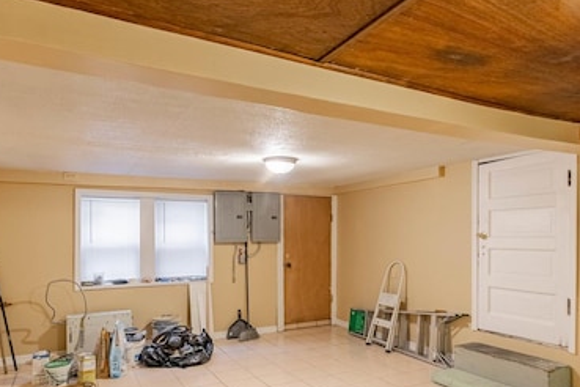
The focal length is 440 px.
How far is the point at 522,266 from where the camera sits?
3.96 meters

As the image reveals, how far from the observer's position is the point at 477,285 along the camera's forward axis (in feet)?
14.6

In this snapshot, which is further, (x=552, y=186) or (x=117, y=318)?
(x=117, y=318)

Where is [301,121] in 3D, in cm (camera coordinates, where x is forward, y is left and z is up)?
(304, -9, 47)

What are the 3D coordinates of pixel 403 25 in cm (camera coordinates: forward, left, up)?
(159, -40, 58)

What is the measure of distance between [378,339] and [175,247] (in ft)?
9.91

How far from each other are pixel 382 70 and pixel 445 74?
31 cm

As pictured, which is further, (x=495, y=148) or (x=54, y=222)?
(x=54, y=222)

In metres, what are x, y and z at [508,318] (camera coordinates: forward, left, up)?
(4.06, -2.16, -1.23)

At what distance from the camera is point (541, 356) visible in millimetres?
3695

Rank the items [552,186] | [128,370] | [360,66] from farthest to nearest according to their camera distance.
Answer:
[128,370]
[552,186]
[360,66]

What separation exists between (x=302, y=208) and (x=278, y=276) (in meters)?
1.13

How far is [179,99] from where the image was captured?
2628 millimetres

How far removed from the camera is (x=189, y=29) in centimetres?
168

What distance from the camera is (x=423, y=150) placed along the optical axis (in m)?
4.08

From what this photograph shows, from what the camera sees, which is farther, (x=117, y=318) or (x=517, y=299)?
(x=117, y=318)

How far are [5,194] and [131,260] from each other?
1530 millimetres

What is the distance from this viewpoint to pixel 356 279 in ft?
21.6

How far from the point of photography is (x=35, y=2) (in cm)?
150

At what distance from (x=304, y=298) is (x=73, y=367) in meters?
3.38

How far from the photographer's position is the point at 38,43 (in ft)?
4.84

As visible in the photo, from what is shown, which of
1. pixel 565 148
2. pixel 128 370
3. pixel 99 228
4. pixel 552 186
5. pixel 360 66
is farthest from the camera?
pixel 99 228

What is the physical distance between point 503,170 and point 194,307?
4232 mm
